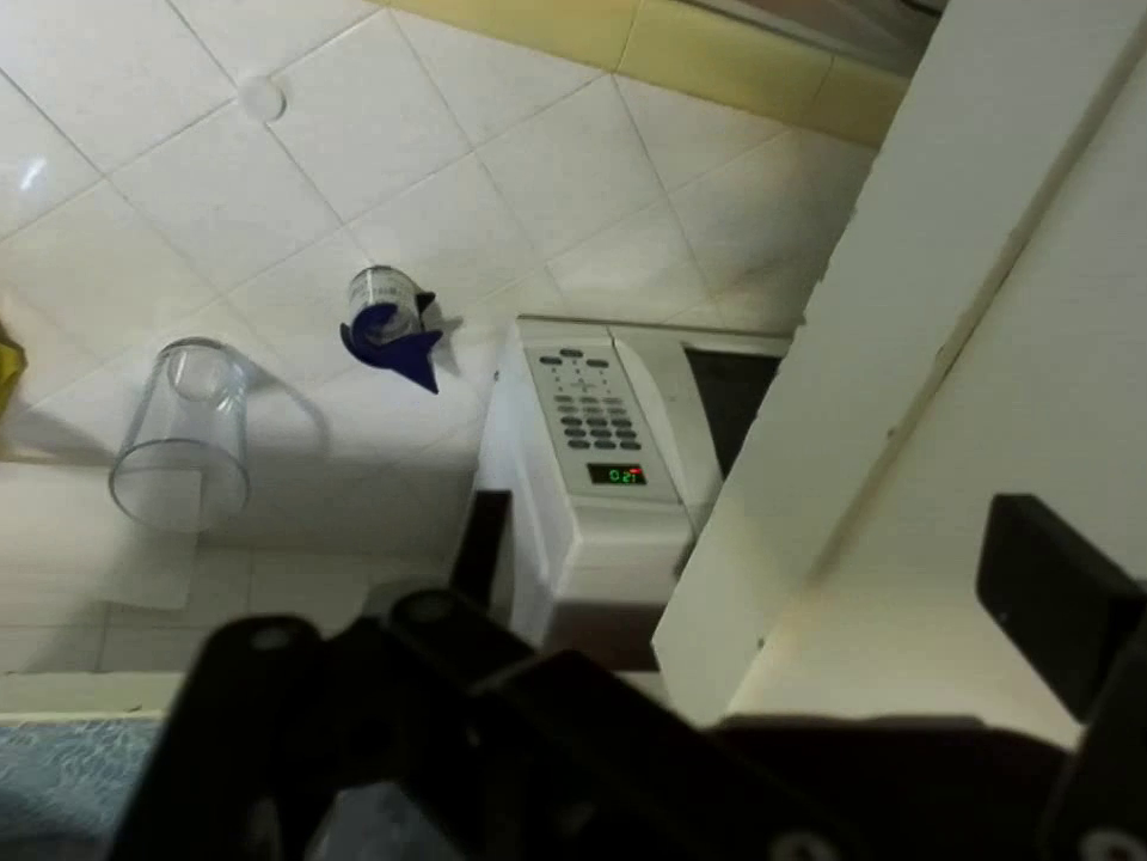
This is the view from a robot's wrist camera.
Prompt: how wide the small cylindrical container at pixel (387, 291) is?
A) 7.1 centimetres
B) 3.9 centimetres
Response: A

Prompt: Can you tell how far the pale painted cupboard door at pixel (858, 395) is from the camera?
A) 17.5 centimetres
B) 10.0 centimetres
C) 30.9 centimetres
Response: C

